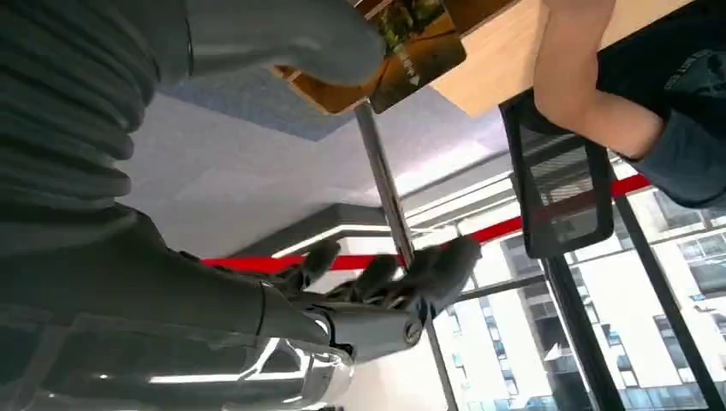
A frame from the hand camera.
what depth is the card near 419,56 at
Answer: It's 0.145 m away.
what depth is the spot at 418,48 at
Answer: It's 0.144 m away.
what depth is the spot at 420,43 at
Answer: It's 0.143 m away.
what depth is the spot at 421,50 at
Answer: It's 0.144 m away.
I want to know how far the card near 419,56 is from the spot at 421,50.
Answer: It comes to 0.002 m.
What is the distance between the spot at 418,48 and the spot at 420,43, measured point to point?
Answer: About 0.002 m apart.
